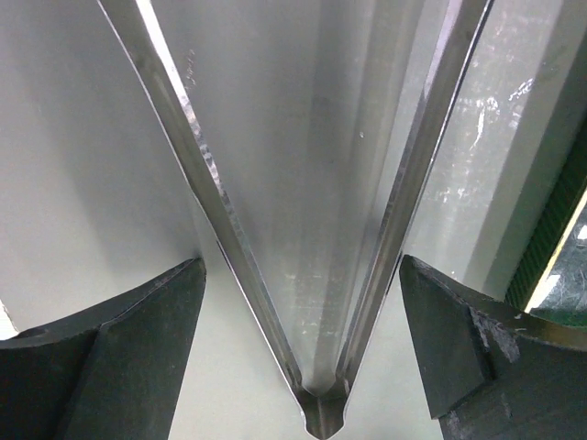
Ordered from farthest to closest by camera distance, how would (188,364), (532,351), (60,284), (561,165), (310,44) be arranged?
(188,364), (60,284), (561,165), (310,44), (532,351)

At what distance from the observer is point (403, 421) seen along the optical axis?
0.727 ft

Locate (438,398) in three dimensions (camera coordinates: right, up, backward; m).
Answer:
(0.042, -0.054, -0.107)

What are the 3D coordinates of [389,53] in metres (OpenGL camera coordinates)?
(0.028, 0.052, -0.110)

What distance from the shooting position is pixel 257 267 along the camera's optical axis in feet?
0.500

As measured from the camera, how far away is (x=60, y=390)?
63mm

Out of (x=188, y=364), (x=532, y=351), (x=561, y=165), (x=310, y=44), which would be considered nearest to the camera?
(x=532, y=351)

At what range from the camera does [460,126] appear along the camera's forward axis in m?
0.123

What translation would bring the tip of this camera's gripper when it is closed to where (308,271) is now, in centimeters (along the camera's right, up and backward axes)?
(0.4, -0.3, -0.5)

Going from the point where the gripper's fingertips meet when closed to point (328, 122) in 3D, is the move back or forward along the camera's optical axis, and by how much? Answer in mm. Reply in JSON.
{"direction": "back", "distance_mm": 29}

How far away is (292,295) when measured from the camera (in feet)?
0.530

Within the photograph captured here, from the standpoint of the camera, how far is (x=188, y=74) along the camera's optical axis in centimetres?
11.1

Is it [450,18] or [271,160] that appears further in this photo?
[271,160]

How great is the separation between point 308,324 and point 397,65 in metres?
0.119

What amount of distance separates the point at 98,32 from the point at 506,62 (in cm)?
12.5

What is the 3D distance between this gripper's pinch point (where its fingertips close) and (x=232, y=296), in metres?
0.036

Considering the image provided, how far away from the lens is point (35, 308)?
160 mm

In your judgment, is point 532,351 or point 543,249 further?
point 543,249

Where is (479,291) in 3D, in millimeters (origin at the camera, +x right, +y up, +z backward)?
(83, -33, -164)

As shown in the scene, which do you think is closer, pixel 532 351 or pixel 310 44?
pixel 532 351

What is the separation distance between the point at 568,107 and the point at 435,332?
8.9 cm

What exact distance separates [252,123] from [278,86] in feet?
0.048

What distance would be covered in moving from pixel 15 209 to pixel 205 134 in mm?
81

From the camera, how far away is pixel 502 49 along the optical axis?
110mm

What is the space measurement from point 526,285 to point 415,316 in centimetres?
5.3

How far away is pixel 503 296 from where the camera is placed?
6.54 inches

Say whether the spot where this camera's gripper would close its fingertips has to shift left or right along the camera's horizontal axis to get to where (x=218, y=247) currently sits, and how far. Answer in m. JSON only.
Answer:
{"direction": "left", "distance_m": 0.033}
